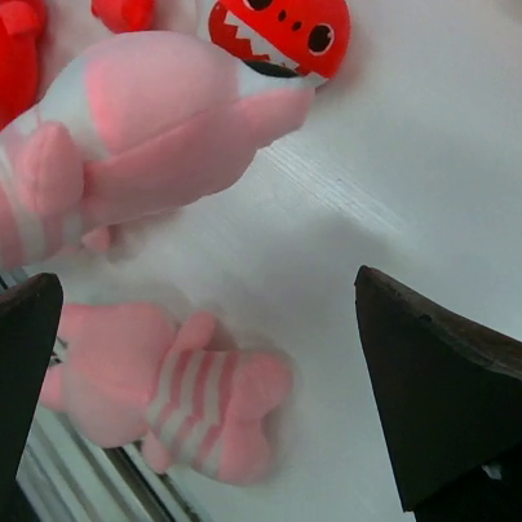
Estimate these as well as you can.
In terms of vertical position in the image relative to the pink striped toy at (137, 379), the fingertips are further up.
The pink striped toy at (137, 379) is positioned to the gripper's left.
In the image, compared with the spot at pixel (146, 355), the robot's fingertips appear higher.
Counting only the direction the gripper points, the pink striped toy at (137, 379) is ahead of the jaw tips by 6.6 cm.
